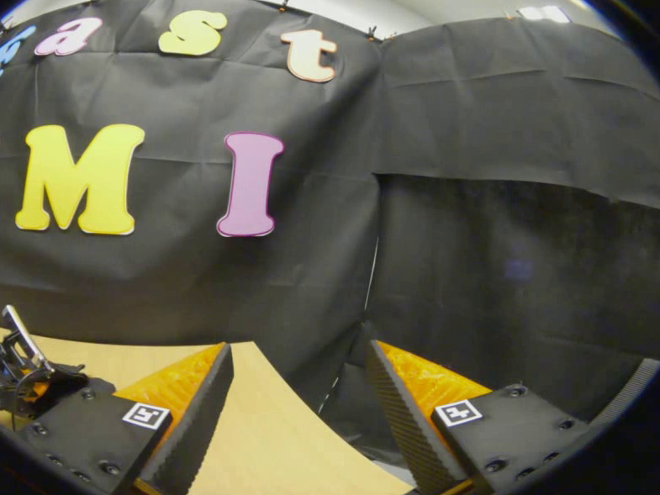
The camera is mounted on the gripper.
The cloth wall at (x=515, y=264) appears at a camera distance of 83.6 cm.
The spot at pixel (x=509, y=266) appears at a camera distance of 85.1 cm.
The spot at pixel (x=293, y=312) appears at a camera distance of 113.7 cm.
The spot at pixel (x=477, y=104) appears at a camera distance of 83.5 cm.
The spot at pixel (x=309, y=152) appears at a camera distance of 103.0 cm.
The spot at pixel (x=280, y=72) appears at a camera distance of 86.5 cm.
